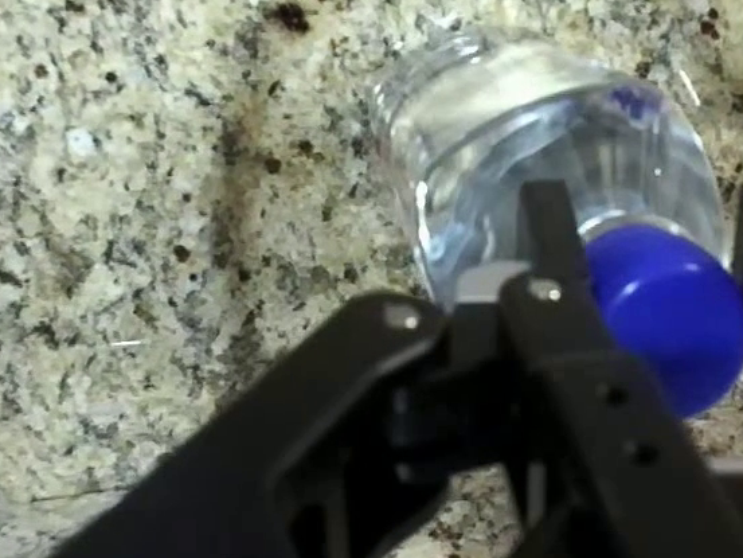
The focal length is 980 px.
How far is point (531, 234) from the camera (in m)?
0.146
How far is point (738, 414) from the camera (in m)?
0.367
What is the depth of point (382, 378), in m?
0.108
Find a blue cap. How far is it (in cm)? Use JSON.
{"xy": [667, 292], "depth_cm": 15.4}
